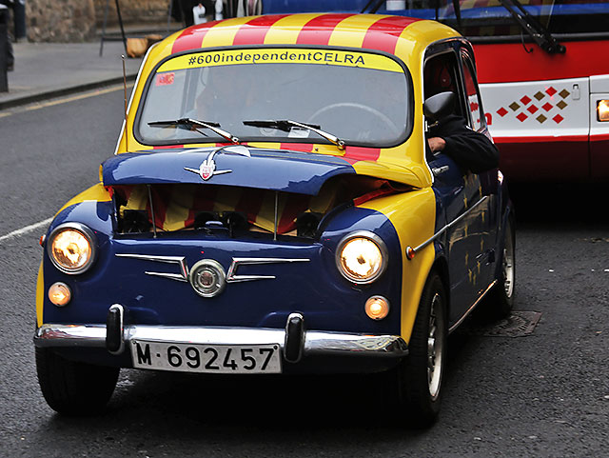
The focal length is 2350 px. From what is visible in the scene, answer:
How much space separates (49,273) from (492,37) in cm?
931

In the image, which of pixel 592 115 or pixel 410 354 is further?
pixel 592 115

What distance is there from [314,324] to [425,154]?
6.35 ft

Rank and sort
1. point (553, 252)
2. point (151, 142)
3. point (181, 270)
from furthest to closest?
point (553, 252) > point (151, 142) > point (181, 270)

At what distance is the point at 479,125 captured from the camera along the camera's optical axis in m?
12.9

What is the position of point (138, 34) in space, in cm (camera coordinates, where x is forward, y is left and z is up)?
(6096, 430, 503)

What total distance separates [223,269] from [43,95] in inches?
1086

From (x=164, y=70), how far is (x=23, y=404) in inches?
78.7

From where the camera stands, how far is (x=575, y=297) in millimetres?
13883

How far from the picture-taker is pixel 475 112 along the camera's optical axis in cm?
1287

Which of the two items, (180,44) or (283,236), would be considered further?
(180,44)

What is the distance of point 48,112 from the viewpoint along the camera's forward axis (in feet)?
108

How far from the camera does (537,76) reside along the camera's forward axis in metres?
17.4

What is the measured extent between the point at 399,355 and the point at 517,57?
9310mm

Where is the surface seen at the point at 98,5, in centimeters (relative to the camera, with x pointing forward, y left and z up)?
(5946, 521, 565)

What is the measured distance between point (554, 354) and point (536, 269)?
3.86 m

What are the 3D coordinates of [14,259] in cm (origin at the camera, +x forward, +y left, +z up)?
(1576, 194, -20)

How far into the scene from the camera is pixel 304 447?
29.2ft

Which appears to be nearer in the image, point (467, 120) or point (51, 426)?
point (51, 426)

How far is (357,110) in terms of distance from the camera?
10.5 m

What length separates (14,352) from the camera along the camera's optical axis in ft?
37.8

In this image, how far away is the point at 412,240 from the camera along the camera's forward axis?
8832mm

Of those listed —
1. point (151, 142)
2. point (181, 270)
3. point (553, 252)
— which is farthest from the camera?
point (553, 252)
